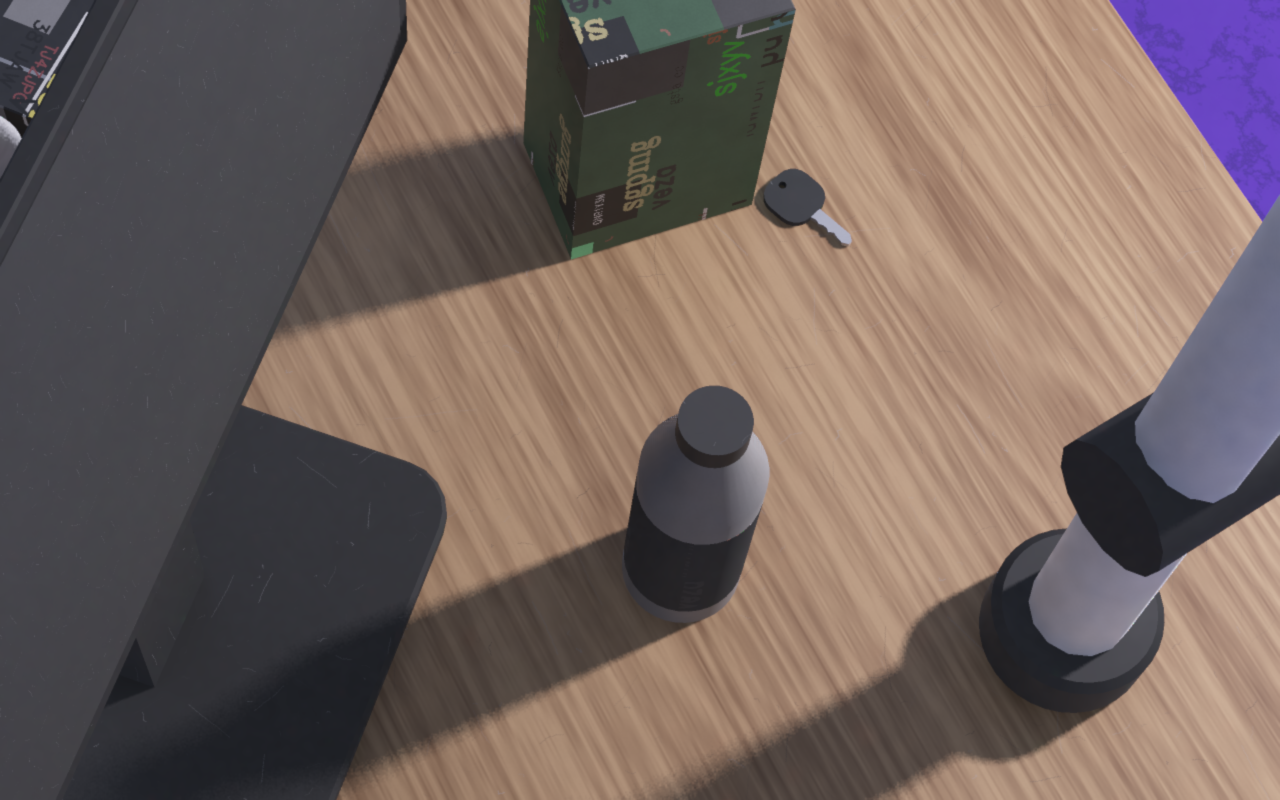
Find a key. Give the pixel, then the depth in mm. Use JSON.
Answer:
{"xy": [801, 203], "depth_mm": 1164}

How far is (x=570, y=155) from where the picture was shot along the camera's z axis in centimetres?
107.7

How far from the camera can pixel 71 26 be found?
3.732ft

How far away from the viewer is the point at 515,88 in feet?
3.887

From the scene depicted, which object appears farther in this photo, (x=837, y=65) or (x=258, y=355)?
(x=837, y=65)

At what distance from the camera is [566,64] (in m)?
1.030

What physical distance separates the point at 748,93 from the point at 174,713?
368mm

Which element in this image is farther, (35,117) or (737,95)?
(737,95)

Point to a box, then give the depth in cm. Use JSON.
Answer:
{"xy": [649, 110], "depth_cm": 104.4}

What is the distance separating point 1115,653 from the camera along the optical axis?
41.14 inches

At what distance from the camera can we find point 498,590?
3.526 ft

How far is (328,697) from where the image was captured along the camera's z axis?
3.406ft

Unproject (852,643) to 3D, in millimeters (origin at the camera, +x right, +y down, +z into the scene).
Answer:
(95, 109, 1076)

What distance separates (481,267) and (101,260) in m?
0.413

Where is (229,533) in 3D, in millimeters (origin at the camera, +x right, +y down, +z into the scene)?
(-182, 59, 1067)

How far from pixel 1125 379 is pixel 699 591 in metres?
0.247

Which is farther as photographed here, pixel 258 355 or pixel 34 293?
pixel 258 355

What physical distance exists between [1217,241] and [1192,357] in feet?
1.232

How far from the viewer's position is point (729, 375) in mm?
1127
